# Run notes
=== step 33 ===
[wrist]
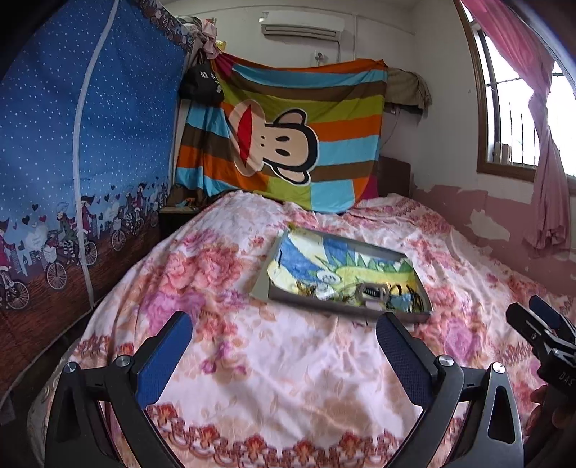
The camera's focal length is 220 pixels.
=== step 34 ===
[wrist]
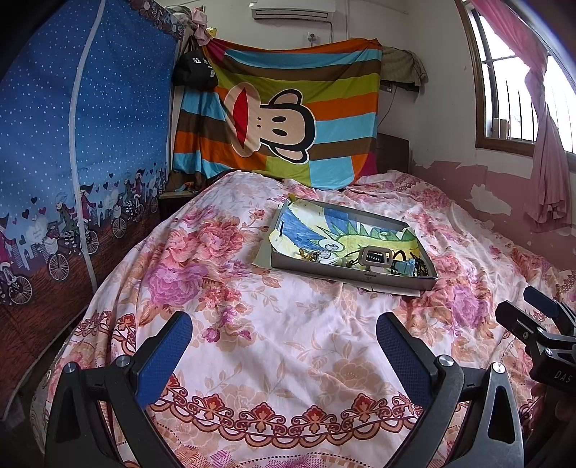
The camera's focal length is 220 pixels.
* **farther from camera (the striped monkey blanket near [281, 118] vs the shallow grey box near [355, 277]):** striped monkey blanket
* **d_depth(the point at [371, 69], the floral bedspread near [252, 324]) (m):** 1.020
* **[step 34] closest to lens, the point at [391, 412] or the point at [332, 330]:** point at [391, 412]
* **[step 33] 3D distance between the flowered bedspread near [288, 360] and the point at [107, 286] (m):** 0.860
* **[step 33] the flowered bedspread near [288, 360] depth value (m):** 0.274
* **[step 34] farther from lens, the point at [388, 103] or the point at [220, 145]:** point at [388, 103]
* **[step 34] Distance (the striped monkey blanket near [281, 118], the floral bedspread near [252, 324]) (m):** 1.562
